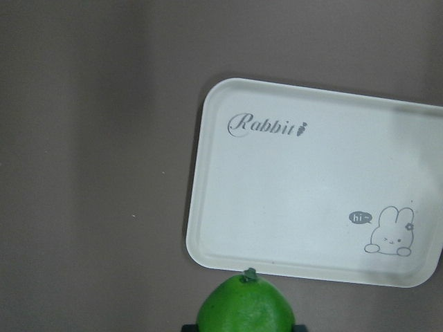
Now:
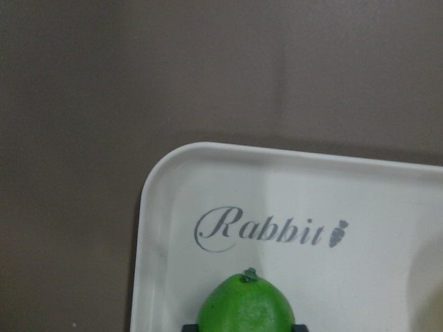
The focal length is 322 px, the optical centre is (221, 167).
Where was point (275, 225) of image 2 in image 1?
[269, 124]
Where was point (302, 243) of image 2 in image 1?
[282, 133]
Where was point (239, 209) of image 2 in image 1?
[251, 115]
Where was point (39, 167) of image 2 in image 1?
[147, 89]
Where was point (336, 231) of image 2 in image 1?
[300, 127]
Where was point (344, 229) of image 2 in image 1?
[305, 127]
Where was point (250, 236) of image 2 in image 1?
[256, 129]
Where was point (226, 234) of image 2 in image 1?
[244, 128]
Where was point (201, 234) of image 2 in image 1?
[231, 127]
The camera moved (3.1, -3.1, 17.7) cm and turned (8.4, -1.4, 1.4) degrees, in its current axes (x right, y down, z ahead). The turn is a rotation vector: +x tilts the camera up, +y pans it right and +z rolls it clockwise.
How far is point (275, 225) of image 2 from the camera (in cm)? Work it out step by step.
Same point in image 1: (269, 124)
Lens distortion: small
Without the rotation = (269, 124) rotated by (-8.4, 1.4, -1.4) degrees = (276, 170)
Disparity in y = 170 - 225 = -55 px
Pixels from centre = 170 - 167 = 3 px
Depth = (focal length * move down - pixels from centre * move ahead) / disparity = (322 * (-3.1) - 3 * 17.7) / (-55) = (-998.2 - 53.1) / (-55) = -1051.3 / (-55) = 19.1 cm
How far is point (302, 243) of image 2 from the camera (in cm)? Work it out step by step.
Same point in image 1: (282, 133)
Lens distortion: small
Without the rotation = (282, 133) rotated by (-8.4, 1.4, -1.4) degrees = (290, 179)
Disparity in y = 179 - 243 = -64 px
Pixels from centre = 179 - 167 = 12 px
Depth = (focal length * move down - pixels from centre * move ahead) / disparity = (322 * (-3.1) - 12 * 17.7) / (-64) = (-998.2 - 212.4) / (-64) = -1210.6 / (-64) = 18.9 cm
